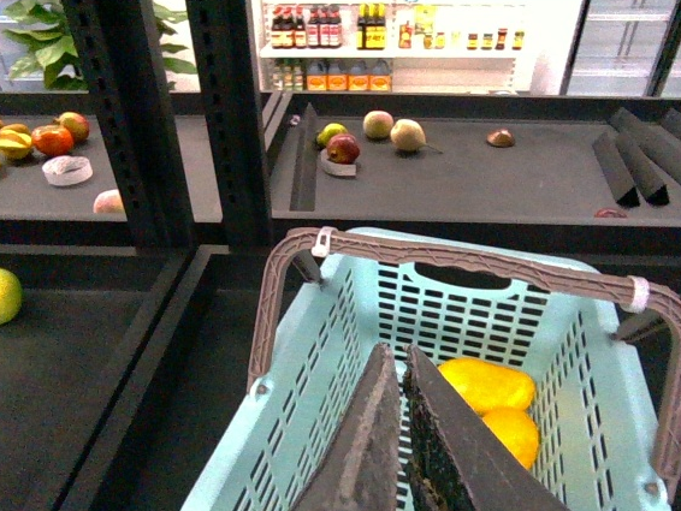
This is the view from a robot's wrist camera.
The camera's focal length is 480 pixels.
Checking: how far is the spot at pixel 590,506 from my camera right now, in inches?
The camera is 13.9 inches from the spot at pixel 590,506.
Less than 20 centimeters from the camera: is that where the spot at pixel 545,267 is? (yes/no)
No
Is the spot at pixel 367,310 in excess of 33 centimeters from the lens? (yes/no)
Yes
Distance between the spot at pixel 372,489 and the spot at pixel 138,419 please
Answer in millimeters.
Looks like 520 millimeters.
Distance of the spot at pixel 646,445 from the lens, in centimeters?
31.3 centimeters or so.
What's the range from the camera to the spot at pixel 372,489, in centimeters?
I'd say 6.9 centimeters.
